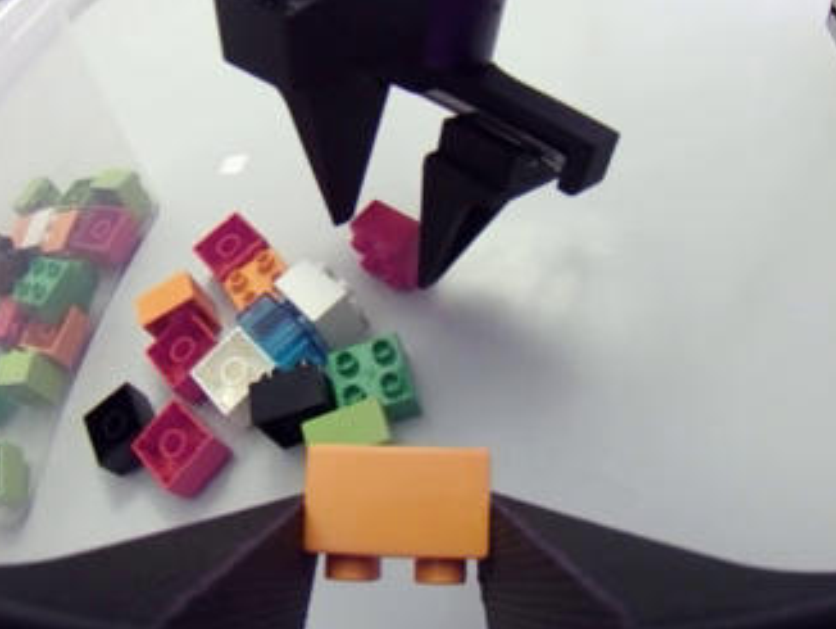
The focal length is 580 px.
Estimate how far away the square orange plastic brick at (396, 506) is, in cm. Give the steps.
Actual span ≈ 1.9 cm
Edge pixels: (395, 556), (399, 448)
Span in the image = √((399 − 395)² + (556 − 448)²) = 108 px
Depth = focal length × actual span ÷ span in the image = 580 × 1.9 ÷ 108 = 10.2 cm
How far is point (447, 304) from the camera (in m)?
0.269
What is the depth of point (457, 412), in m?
0.243
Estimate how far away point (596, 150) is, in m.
0.163
